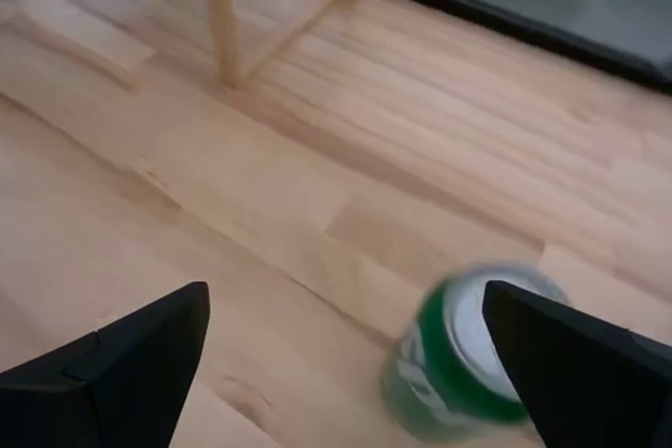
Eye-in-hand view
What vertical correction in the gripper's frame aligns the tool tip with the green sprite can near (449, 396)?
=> 65 mm down
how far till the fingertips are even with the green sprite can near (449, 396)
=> 31 mm
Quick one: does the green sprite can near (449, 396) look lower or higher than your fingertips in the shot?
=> Lower
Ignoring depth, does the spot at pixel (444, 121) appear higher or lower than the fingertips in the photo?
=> Higher
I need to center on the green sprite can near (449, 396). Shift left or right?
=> Right
